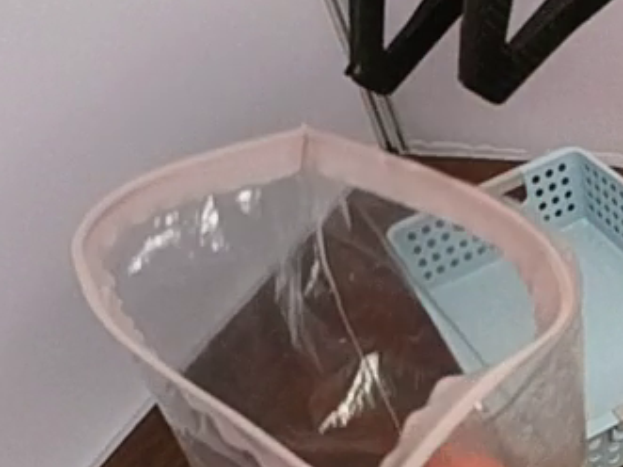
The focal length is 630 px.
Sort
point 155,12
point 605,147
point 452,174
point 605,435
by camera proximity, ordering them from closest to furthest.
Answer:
point 605,435, point 155,12, point 605,147, point 452,174

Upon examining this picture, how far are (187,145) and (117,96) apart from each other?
102 millimetres

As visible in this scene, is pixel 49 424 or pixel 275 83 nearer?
pixel 49 424

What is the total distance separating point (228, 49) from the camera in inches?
28.38

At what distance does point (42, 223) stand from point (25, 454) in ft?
0.758

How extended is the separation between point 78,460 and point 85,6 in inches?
18.25

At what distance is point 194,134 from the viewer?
70.0cm

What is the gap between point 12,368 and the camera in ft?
1.841

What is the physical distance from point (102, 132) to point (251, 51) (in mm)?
220

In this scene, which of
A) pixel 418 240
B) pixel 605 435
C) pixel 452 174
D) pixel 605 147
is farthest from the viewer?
pixel 452 174

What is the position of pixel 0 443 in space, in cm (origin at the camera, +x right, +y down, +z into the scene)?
(-31.0, 19.9, 55.2)

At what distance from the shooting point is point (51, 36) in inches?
22.22

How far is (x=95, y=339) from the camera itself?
0.627 metres

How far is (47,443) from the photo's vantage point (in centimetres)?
58.9

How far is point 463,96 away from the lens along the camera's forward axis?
2.616 feet

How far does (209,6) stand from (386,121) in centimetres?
32.2

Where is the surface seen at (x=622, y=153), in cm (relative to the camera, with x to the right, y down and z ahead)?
(37.4, -10.2, 70.2)

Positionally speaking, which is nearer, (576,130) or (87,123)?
(87,123)

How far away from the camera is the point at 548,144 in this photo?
0.765m

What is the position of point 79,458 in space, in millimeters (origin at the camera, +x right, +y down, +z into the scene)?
(-250, 233, 615)

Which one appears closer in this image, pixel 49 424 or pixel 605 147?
pixel 49 424

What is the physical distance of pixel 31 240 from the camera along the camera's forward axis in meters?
0.572

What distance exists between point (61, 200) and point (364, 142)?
1.513ft
